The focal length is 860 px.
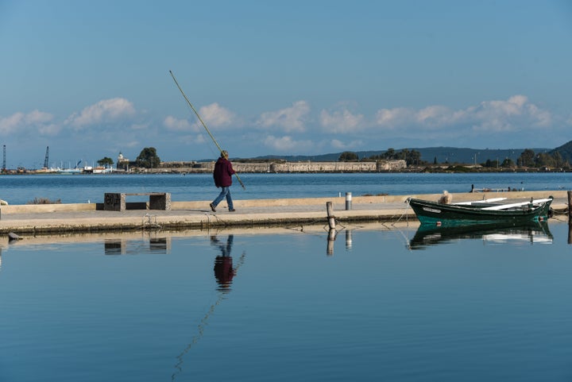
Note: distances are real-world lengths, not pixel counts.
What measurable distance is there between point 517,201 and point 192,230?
65.5 ft

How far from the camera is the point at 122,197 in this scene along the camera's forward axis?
3584 cm

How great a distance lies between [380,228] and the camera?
35906 millimetres

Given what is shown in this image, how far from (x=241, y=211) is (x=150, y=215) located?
4.36 metres

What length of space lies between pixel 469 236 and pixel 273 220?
790 centimetres

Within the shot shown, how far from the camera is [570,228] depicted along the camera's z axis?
37344 millimetres

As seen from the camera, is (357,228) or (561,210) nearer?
(357,228)

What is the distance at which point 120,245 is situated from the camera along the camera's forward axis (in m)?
28.4

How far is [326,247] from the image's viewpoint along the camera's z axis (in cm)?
2848

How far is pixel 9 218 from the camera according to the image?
33.2 metres

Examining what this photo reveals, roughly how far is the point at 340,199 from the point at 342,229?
9268 millimetres

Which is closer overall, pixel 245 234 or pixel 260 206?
pixel 245 234

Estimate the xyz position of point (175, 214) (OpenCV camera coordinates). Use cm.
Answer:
(-446, 93, 3475)

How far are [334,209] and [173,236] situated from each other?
1040 centimetres

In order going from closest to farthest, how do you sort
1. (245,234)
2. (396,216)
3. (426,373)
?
1. (426,373)
2. (245,234)
3. (396,216)

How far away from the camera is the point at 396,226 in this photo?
37.1 metres

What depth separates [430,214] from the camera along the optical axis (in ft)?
124

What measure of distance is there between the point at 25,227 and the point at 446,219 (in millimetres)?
17749

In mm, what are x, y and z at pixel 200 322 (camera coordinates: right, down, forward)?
(-1508, 2329, 15266)

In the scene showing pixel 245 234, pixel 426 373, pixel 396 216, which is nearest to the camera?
pixel 426 373

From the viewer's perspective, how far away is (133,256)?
2572 cm

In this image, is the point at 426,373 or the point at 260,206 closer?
the point at 426,373

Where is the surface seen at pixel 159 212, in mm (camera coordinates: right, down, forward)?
(-5246, 888, 35781)
